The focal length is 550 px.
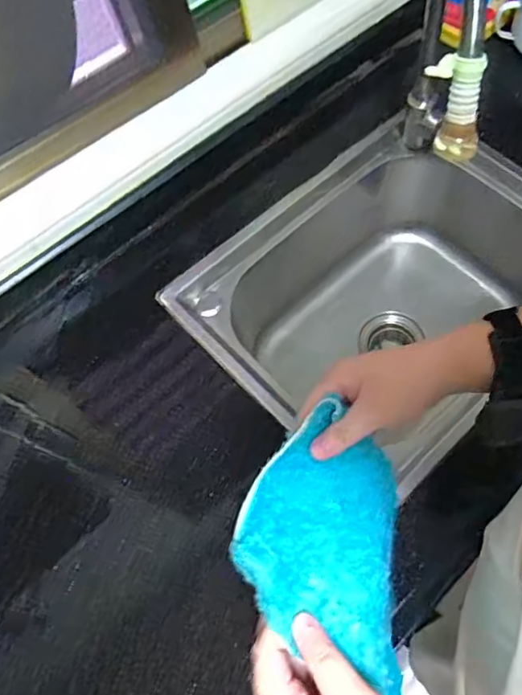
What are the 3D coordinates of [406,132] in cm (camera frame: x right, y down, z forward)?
(22.8, -32.7, 81.2)

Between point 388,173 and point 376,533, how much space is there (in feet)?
2.125

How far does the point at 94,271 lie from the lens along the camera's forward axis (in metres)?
0.800

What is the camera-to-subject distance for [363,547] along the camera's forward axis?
39.1cm

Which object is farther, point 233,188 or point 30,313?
point 233,188

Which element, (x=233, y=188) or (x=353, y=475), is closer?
(x=353, y=475)

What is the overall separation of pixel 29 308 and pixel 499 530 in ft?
2.066

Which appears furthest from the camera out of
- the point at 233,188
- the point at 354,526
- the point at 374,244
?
the point at 374,244

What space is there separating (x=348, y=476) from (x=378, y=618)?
0.100 metres

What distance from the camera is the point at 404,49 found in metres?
0.895

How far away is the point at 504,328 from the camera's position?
40.4 cm

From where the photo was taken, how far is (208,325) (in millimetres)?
735

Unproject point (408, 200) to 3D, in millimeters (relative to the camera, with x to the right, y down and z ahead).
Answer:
(260, -252, 915)

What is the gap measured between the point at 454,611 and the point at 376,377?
1.080 feet

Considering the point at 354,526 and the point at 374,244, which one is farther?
the point at 374,244

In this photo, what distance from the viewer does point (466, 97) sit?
523 millimetres

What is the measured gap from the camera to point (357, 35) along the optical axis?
89.9 cm

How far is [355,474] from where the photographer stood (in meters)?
0.407

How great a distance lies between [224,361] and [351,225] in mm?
415

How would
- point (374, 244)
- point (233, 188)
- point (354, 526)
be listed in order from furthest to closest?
point (374, 244), point (233, 188), point (354, 526)

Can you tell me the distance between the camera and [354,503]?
40.0cm

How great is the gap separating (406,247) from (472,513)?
21.14 inches

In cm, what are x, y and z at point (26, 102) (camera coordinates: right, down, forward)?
(-29.1, -31.5, 75.4)
